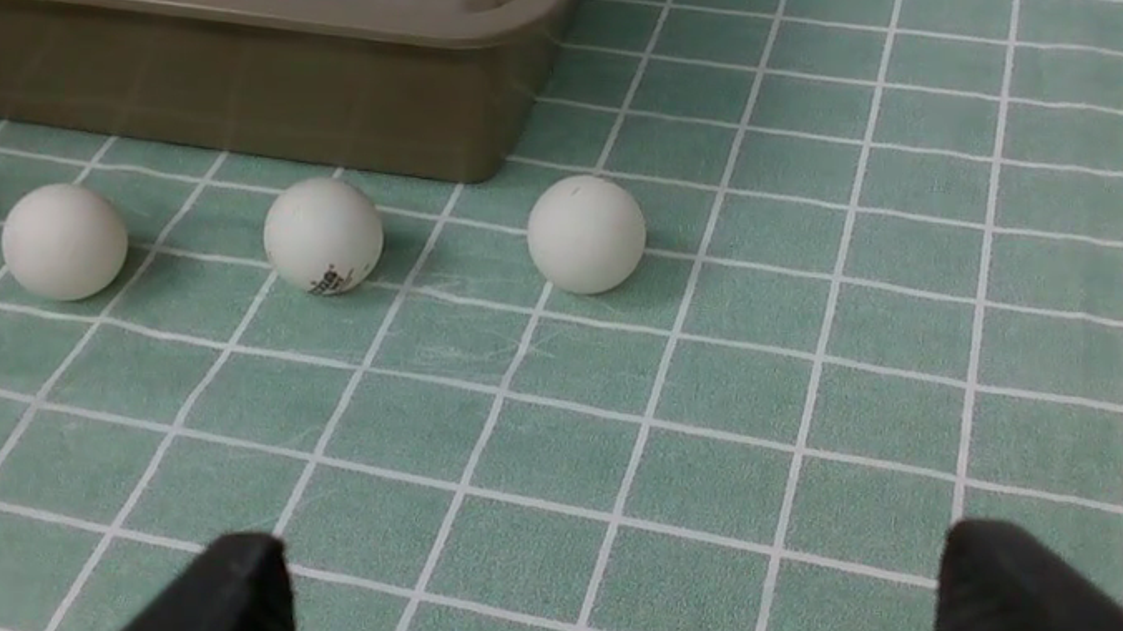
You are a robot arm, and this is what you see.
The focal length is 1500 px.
<question>Width across the white ball seen at (585,218), please. Give it in centimetres. Round it.</question>
<answer>4 cm or so.</answer>
